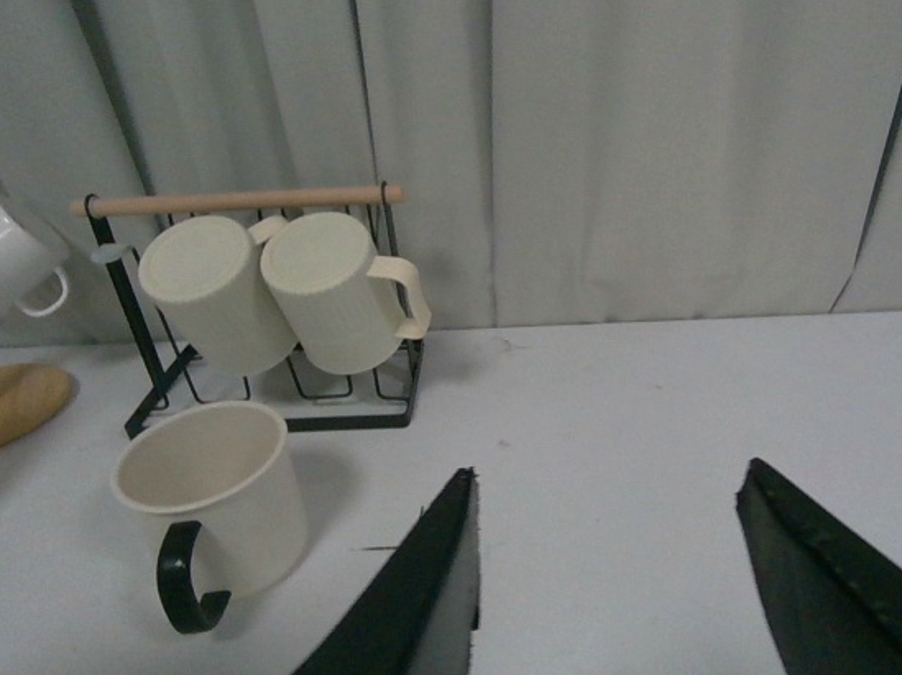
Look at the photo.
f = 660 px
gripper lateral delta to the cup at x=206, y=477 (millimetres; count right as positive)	-214
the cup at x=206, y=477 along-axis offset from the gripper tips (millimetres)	237
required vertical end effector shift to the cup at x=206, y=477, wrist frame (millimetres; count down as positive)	221
